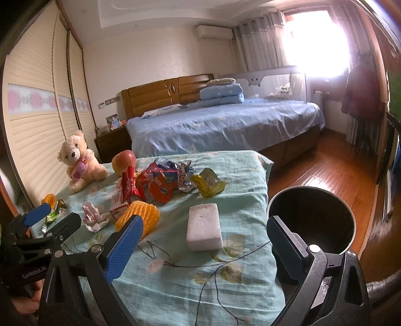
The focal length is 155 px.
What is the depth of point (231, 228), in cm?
23.6
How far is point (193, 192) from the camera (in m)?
0.347
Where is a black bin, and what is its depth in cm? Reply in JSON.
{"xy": [311, 221], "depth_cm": 30.7}
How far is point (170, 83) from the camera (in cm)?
235.7
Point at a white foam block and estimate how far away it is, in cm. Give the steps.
Pixel: (204, 230)
Opposite edges: (187, 229), (220, 225)
Size in pixels = sqrt((220 - 187)^2 + (229 - 225)^2) = 33 px
True size: about 4.9 cm
Depth = focal length * true size / size in pixels = 155 * 4.9 / 33 = 23.0 cm
